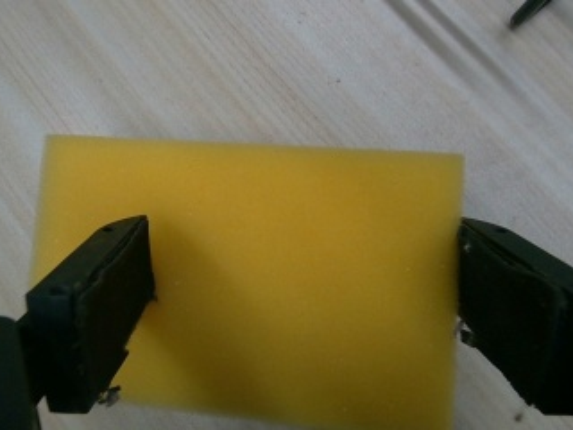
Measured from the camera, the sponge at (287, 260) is 9 cm away.
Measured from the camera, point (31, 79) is 14 cm away.
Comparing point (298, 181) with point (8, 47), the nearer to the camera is point (298, 181).
